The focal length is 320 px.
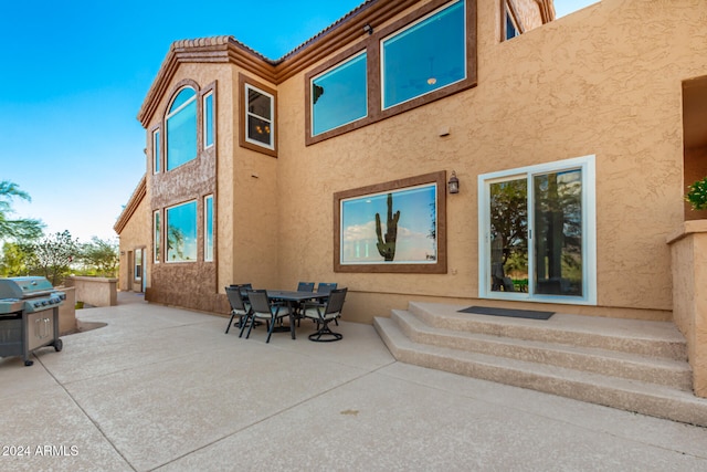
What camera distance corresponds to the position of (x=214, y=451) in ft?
7.70

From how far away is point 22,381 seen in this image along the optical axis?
3.85m

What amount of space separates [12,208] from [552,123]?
29303mm

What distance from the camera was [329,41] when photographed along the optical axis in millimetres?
8117

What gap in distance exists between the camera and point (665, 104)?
4.26 meters

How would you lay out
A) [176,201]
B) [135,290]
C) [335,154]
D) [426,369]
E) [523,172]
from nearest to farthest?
[426,369]
[523,172]
[335,154]
[176,201]
[135,290]

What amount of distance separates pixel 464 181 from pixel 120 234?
1952 cm

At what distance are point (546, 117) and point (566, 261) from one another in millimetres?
2314

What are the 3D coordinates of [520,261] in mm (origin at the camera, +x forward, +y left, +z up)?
(5289, -2798, -425)

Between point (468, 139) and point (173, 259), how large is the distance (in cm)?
979

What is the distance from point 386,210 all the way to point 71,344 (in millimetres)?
6516

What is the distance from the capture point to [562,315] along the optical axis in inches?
185

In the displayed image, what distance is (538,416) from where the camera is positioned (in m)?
2.85

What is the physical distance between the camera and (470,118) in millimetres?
5863

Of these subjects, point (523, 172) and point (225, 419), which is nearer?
point (225, 419)

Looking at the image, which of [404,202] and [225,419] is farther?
[404,202]

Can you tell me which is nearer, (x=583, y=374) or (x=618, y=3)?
(x=583, y=374)

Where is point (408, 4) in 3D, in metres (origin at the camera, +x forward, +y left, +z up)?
(6.77, -1.17, 4.94)

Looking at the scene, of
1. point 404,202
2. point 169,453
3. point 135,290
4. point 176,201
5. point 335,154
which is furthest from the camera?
point 135,290

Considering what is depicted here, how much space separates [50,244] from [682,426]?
23.3 m

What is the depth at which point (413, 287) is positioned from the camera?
646cm

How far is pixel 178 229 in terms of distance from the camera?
34.9 ft

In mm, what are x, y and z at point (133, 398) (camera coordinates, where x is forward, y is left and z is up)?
(3316, 2311, -1703)
